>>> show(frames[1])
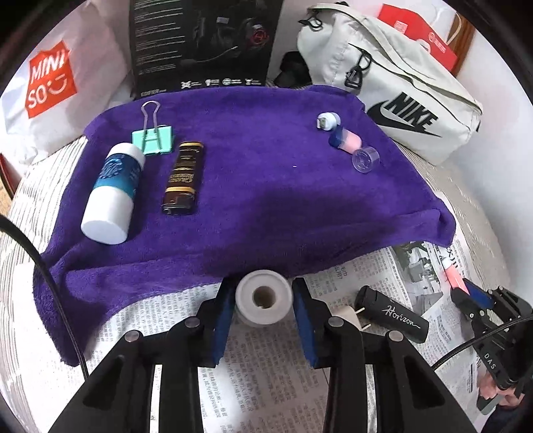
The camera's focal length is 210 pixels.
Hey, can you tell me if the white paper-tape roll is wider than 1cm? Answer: Yes.
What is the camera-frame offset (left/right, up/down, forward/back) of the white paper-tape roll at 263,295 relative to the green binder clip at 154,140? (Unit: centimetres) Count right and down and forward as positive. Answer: +10.4, +12.1, -5.4
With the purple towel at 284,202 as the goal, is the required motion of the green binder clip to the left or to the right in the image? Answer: right
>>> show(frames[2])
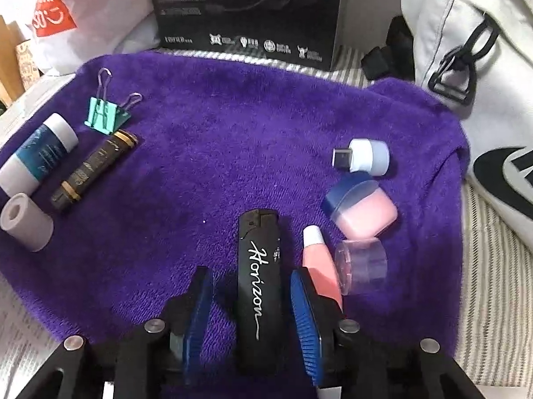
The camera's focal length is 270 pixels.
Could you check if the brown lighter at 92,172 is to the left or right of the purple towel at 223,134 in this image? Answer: left
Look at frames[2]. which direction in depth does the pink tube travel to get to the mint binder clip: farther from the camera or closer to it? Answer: farther
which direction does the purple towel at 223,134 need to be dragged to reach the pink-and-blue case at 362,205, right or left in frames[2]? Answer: right
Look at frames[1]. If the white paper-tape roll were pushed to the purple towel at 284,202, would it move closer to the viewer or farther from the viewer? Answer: farther
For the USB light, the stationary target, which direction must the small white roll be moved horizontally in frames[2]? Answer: right
